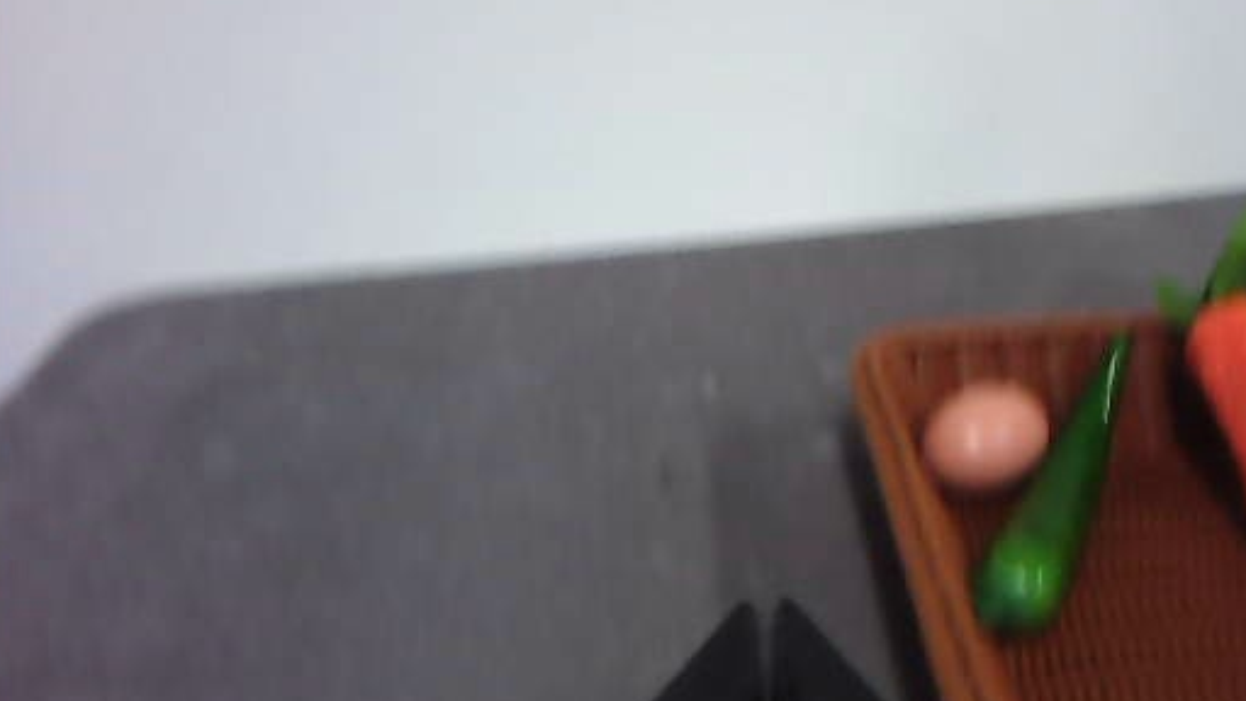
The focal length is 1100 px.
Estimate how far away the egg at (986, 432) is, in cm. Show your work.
Actual size ≈ 4.6 cm
Edges: (986, 383), (986, 490)
Size in pixels = 490 - 383 = 107 px
Depth = focal length * actual size / size in pixels = 1100 * 4.6 / 107 = 47.3 cm
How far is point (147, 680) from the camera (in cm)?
40.9
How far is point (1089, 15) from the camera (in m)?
0.731
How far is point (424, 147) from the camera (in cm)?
70.5
